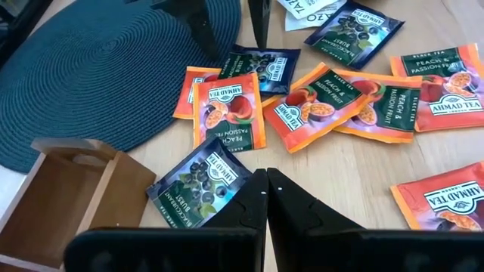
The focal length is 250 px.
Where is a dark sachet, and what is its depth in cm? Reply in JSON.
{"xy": [268, 61], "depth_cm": 24.8}
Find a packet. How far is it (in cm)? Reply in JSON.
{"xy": [451, 109], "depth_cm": 18.2}
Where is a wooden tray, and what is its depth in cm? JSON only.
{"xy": [81, 193], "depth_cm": 21.9}
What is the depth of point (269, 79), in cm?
23.7
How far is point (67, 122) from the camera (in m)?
0.285
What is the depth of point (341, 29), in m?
0.248
